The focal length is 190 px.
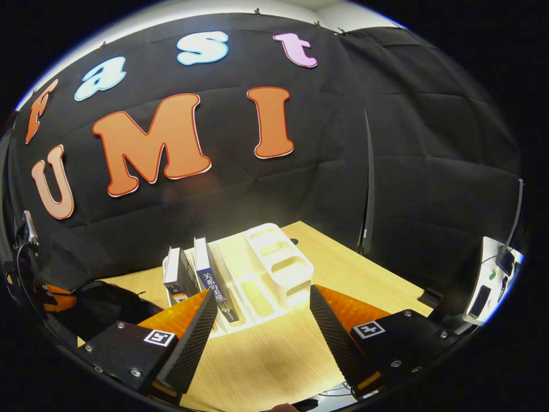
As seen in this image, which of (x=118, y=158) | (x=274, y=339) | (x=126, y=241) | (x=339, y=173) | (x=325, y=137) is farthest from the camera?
(x=339, y=173)

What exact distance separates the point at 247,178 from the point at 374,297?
1.891ft

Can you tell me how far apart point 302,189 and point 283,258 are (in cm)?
40.8

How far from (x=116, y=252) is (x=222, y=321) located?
1.672 ft

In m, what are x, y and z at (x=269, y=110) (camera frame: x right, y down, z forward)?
(-0.008, -0.356, 0.526)

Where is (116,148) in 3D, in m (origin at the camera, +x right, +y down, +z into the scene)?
(-0.440, -0.195, 0.350)

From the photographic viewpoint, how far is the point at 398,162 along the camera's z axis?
0.682 metres

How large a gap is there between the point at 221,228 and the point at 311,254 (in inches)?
13.82

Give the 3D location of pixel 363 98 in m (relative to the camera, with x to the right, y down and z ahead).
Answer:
(0.447, -0.581, 0.661)

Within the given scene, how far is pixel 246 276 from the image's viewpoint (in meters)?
0.542

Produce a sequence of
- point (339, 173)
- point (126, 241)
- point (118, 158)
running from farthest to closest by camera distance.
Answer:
1. point (339, 173)
2. point (126, 241)
3. point (118, 158)

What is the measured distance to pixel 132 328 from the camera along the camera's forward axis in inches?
2.05

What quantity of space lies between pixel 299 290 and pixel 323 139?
0.624 meters

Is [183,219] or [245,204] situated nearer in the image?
[183,219]

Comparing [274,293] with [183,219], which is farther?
[183,219]

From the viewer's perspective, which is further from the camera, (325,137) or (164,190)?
(325,137)

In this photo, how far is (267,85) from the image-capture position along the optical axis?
1.598 ft

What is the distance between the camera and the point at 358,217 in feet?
3.013

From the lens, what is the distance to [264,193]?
2.198 feet

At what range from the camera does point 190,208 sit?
1.829ft

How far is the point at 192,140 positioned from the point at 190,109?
111mm

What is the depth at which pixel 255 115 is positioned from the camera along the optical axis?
516 mm

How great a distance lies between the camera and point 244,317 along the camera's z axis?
38.5 centimetres
